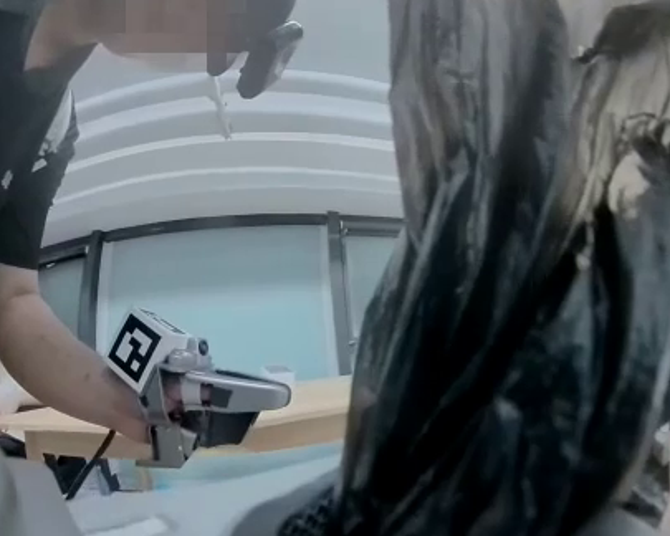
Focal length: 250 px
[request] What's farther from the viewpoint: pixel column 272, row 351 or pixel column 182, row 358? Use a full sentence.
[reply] Of pixel column 272, row 351 and pixel column 182, row 358, the one farther from the camera is pixel column 272, row 351.
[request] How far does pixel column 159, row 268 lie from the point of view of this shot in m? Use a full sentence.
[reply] The camera sees pixel column 159, row 268 at a depth of 1.64 metres.
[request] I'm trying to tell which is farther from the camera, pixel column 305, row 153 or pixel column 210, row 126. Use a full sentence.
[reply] Seen from the camera, of pixel column 305, row 153 and pixel column 210, row 126 the further one is pixel column 305, row 153.
